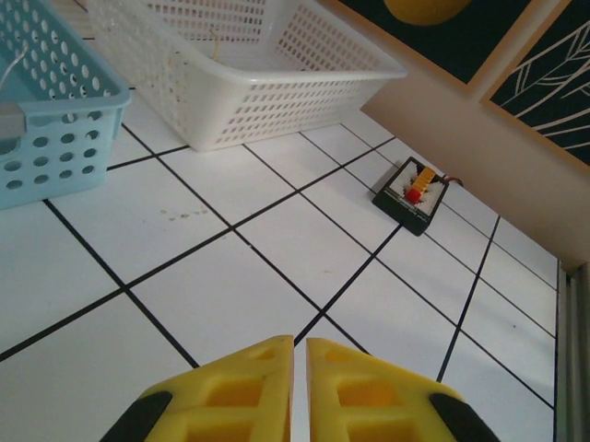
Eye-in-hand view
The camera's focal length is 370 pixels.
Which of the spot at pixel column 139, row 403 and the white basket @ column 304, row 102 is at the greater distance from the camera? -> The white basket @ column 304, row 102
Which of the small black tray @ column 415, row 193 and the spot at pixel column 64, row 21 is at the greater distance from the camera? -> The small black tray @ column 415, row 193
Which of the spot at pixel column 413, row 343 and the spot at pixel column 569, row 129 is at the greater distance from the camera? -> The spot at pixel column 569, row 129
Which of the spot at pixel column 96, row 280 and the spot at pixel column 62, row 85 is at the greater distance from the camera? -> The spot at pixel column 62, row 85
